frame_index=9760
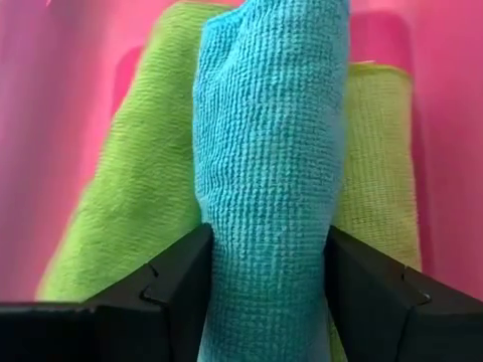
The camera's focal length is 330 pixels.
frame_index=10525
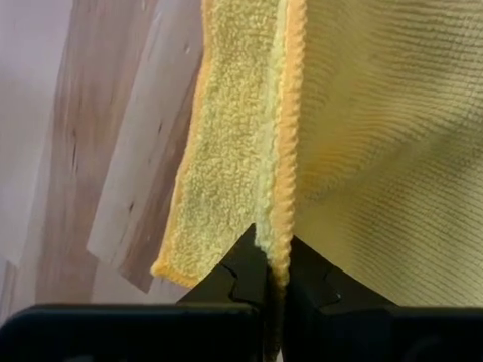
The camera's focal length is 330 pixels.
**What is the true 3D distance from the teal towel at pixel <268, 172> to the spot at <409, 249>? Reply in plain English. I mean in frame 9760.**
0.059 meters

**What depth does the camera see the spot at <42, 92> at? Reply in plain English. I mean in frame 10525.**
It's about 0.168 meters away.

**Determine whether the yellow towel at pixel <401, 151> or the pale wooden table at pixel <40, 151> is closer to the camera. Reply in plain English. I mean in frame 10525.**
The yellow towel is the nearer one.

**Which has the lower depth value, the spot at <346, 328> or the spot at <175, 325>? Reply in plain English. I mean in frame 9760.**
That would be the spot at <175, 325>.

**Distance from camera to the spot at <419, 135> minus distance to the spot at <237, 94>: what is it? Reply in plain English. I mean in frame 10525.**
Close to -0.021 meters.

